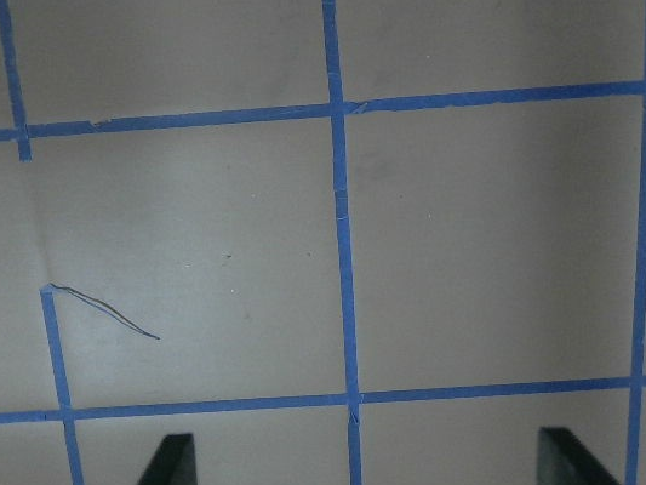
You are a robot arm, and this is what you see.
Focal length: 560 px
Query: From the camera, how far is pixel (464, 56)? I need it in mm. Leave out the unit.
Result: 424
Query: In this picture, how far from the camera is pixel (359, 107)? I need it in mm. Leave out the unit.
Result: 433
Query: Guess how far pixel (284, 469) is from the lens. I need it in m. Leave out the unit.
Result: 0.496
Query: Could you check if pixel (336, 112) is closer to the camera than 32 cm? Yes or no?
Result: no
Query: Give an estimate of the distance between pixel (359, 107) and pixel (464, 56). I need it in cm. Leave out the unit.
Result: 8.7
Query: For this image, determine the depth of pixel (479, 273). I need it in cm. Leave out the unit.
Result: 45.9
